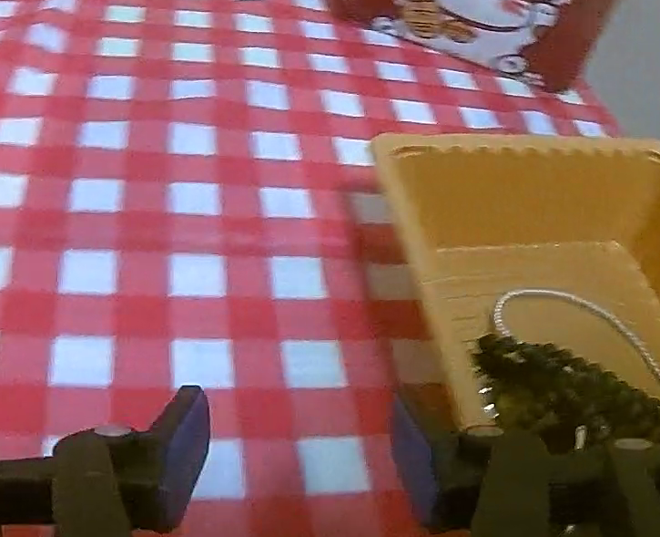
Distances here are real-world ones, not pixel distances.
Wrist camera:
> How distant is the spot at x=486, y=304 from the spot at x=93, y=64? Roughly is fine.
Straight line: 12 inches.
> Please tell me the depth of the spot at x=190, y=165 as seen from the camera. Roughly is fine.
About 15 inches.
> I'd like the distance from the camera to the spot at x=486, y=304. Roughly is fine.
The depth is 14 inches.
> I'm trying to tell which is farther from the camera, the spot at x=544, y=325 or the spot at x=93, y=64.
That's the spot at x=93, y=64.
